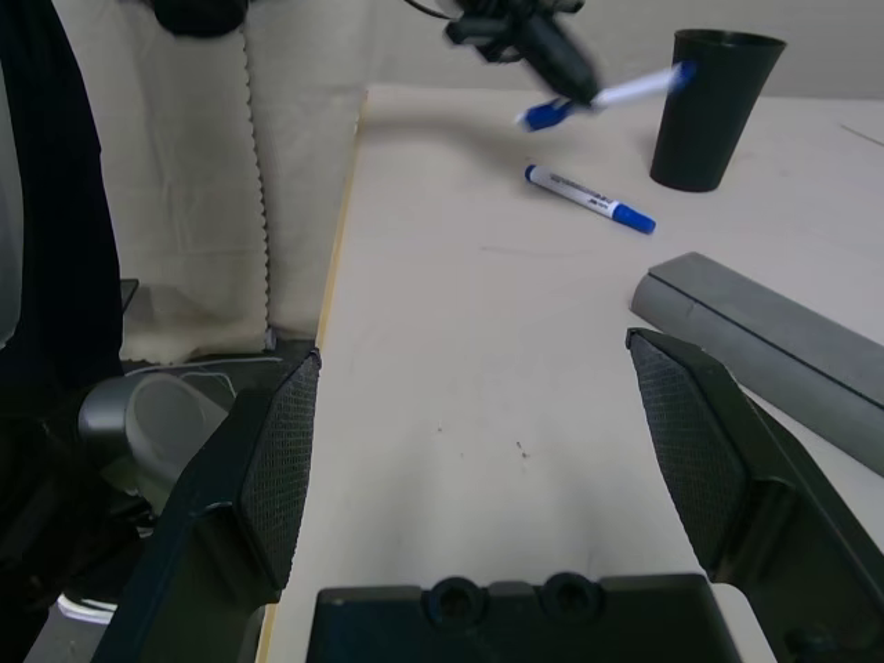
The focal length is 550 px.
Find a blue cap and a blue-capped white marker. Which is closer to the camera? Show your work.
Blue cap: at (625, 214), depth ~ 41.0 cm
Blue-capped white marker: at (539, 176), depth ~ 45.9 cm
Comparison: 41.0 < 45.9
Closer to the camera: blue cap
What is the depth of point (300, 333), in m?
1.45
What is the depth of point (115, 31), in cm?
99.0
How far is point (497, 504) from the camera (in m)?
0.20
